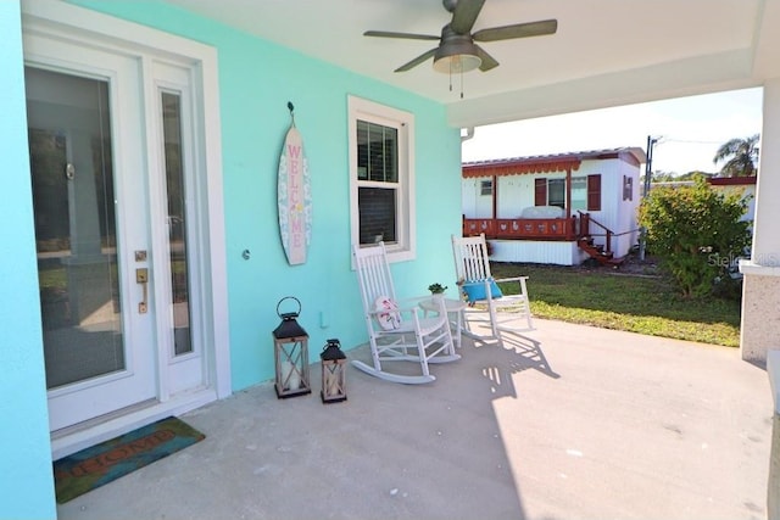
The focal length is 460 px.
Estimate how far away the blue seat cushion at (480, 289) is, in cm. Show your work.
Endpoints: (463, 293), (499, 287)
True span: about 34.4 cm
Apparent span = sqrt((499 - 463)^2 + (293 - 287)^2) = 36 px
Depth = focal length * true span / apparent span = 460 * 34.4 / 36 = 439.6 cm
